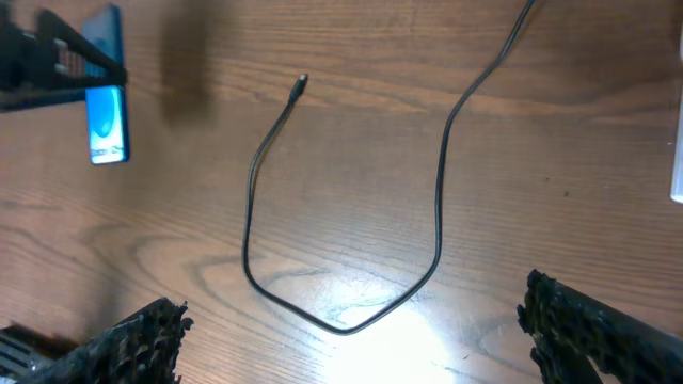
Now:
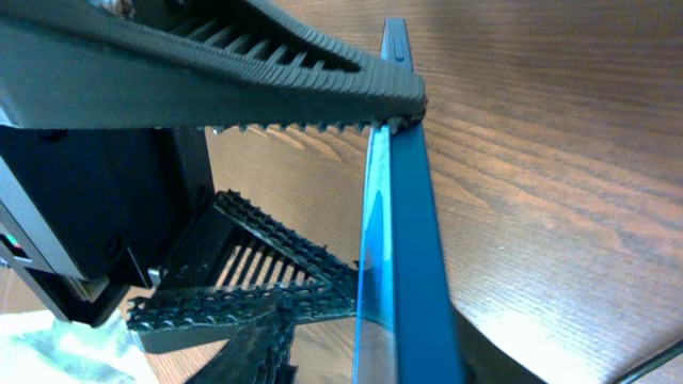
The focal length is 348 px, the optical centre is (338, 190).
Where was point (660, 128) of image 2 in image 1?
[263, 40]
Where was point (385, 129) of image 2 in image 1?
moved
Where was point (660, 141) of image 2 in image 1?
[263, 46]
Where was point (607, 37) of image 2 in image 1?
out of view
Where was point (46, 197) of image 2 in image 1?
out of view
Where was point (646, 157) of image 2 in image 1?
[260, 54]
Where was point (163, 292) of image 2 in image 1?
out of view
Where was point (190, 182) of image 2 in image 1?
out of view
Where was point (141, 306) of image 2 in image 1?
out of view
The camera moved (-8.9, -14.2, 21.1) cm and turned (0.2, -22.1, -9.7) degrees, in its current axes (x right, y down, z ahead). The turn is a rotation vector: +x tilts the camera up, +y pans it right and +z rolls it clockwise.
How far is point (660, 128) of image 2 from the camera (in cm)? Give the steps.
Match in image 1: (263, 40)
Lens distortion: small
Corrected for the turn = (263, 40) rotated by (-0.2, 22.1, 9.7) degrees = (425, 41)
Disparity in x = 425 - 660 = -235 px
Pixels from centre = 425 - 338 = 87 px
Depth = (focal length * move right - pixels from centre * move ahead) / disparity = (348 * (-8.9) - 87 * 21.1) / (-235) = (-3097.2 - 1835.7) / (-235) = -4932.9 / (-235) = 21.0 cm
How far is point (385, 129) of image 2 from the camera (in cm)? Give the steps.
Match in image 1: it moved, so can't triangulate
Depth by eye: about 7.2 cm
